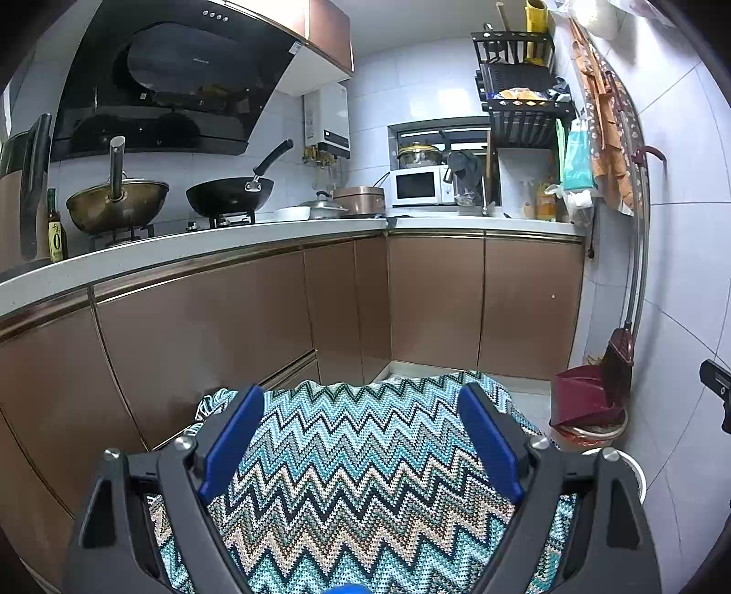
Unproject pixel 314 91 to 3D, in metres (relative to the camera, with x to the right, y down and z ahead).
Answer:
(-0.295, -1.335, 1.335)

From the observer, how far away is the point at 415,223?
1195mm

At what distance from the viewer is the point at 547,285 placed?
997 millimetres

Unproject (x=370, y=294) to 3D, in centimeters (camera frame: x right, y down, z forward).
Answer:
(3.7, -5.7, 118.1)

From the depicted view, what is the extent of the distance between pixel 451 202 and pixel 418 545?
1.68 meters

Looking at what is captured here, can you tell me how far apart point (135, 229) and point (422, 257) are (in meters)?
1.11

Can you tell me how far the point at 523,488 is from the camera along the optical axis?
0.176 feet

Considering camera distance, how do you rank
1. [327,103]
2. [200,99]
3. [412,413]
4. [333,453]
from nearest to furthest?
[333,453]
[412,413]
[200,99]
[327,103]

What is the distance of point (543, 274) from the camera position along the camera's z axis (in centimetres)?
99.4

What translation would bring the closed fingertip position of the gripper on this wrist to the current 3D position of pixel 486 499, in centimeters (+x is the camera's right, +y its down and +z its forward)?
(15.7, 20.6, 13.5)

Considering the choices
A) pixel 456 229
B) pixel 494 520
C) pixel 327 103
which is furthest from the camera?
pixel 327 103

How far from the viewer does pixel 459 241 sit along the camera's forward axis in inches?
44.53

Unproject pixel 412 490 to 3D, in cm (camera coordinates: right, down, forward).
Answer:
(6.5, 23.6, 30.4)

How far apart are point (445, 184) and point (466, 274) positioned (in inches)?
28.11

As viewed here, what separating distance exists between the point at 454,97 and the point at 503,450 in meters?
1.99

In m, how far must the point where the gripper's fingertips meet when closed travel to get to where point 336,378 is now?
0.89

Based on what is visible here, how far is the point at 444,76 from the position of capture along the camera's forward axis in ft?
4.38

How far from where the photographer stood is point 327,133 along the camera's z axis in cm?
145.1

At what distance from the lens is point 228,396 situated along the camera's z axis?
1.697 ft

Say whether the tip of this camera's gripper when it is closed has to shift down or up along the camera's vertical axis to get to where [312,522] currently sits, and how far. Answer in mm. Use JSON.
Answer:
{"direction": "down", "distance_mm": 222}

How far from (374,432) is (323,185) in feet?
5.45

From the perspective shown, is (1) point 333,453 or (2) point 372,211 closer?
(1) point 333,453

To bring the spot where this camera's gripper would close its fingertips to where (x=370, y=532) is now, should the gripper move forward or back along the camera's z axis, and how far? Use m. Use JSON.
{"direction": "forward", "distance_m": 0.114}

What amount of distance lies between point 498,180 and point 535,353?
1.03 m

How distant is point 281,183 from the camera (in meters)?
1.39

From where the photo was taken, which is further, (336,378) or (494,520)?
(336,378)

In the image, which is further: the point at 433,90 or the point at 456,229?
the point at 433,90
